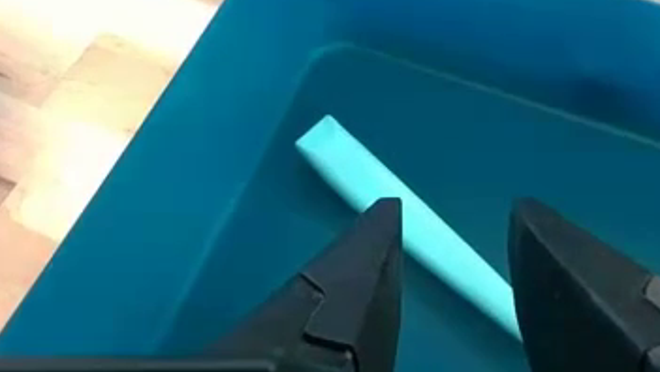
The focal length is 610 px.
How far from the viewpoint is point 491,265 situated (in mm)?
218

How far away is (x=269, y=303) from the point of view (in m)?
0.071

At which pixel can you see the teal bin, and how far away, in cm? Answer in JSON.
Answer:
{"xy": [602, 130], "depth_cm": 23.4}

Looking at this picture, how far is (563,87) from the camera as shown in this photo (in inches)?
9.02

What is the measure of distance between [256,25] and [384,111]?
2.51 inches

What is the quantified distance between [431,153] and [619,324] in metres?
0.178

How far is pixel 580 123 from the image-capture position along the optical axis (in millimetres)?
236

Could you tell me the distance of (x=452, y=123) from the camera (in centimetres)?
24.3

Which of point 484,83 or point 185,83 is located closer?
point 185,83

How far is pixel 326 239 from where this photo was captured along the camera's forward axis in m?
0.229

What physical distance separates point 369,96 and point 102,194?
0.386 feet

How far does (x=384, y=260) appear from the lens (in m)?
0.080

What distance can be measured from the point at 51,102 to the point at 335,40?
0.391 feet

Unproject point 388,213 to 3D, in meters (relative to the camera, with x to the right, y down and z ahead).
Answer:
(0.009, 0.004, 0.098)

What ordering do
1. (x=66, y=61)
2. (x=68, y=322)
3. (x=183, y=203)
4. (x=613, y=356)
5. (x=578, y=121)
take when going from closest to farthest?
(x=613, y=356) → (x=68, y=322) → (x=183, y=203) → (x=578, y=121) → (x=66, y=61)

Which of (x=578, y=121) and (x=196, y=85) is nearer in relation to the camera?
(x=196, y=85)

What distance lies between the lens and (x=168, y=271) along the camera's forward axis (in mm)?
213

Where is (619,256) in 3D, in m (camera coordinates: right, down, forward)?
(0.039, 0.010, 0.079)
